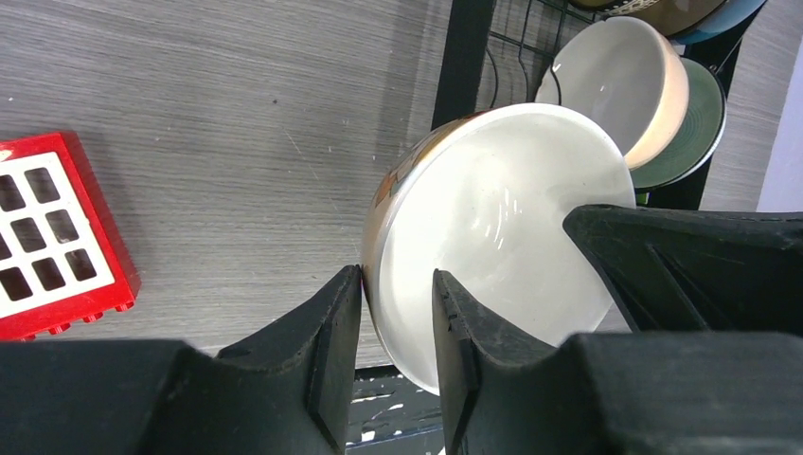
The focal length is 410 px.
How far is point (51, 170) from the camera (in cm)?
20.0
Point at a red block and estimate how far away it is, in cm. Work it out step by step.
Position in the image: (47, 237)
Edges: (70, 132), (70, 324)
Span in the image = 324 − 132 = 192 px
Real span ≈ 10.3 cm
Depth = focal length × real span / span in the image = 410 × 10.3 / 192 = 22.0 cm
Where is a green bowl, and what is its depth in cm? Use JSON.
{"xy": [705, 123], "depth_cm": 30.8}
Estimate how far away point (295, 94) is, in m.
0.28
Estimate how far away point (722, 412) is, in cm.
3.1
